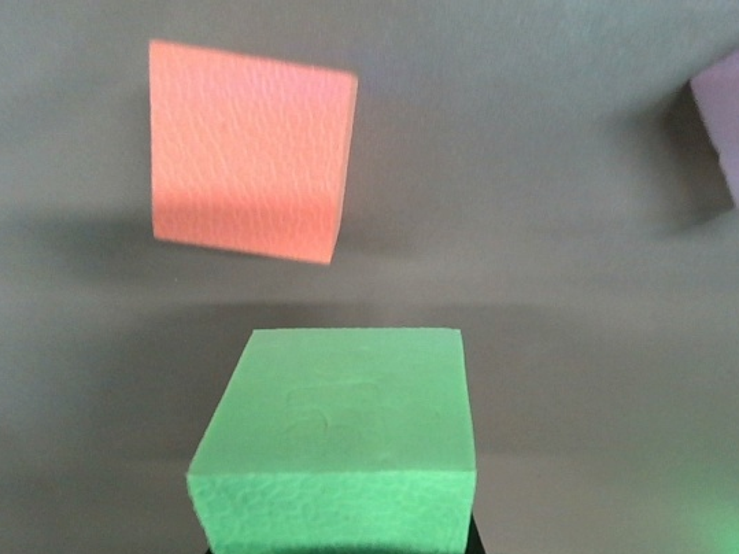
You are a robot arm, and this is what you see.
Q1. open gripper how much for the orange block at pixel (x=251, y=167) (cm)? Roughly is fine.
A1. ~6 cm

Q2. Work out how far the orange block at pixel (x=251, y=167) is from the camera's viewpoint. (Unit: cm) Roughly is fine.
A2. ~16 cm

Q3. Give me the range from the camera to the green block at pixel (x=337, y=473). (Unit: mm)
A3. ~108 mm

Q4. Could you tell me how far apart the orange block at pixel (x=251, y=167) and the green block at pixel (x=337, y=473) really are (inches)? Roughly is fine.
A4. ~4 in

